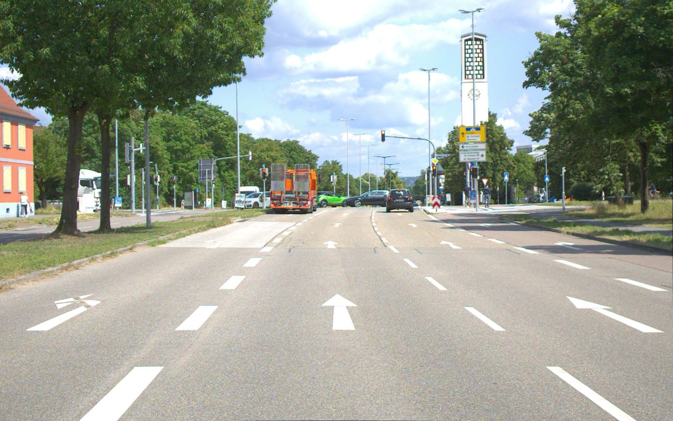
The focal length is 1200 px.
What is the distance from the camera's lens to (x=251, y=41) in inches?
1475

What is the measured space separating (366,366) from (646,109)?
41.0 meters

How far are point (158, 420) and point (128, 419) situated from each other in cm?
23

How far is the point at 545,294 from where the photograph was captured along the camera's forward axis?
1877cm

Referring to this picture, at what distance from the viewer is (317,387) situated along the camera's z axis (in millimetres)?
9341

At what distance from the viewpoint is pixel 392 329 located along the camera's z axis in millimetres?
13547

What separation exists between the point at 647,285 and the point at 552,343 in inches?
345

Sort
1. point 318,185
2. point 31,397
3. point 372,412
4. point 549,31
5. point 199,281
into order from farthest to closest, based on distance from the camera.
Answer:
point 318,185 > point 549,31 > point 199,281 > point 31,397 > point 372,412

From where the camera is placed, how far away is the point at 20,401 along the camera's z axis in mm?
8672

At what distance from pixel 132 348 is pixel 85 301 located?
210 inches

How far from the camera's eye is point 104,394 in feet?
29.6

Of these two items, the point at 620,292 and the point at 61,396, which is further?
the point at 620,292

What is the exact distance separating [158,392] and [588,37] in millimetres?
51563

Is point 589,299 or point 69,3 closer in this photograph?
point 589,299

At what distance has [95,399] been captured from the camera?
28.9ft

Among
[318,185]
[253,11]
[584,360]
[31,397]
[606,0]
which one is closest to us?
[31,397]

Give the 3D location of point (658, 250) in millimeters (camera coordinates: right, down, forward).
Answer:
(8732, 1189, 32377)

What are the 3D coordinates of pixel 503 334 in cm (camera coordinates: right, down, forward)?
(186, 140, 1322)

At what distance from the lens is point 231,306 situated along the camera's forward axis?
16.3m

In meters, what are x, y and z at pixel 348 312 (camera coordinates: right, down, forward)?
(0.18, 1.35, 15.36)

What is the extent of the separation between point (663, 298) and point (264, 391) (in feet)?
35.2

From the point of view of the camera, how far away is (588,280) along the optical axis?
22.0m

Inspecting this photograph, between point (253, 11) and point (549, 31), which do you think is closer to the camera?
point (253, 11)
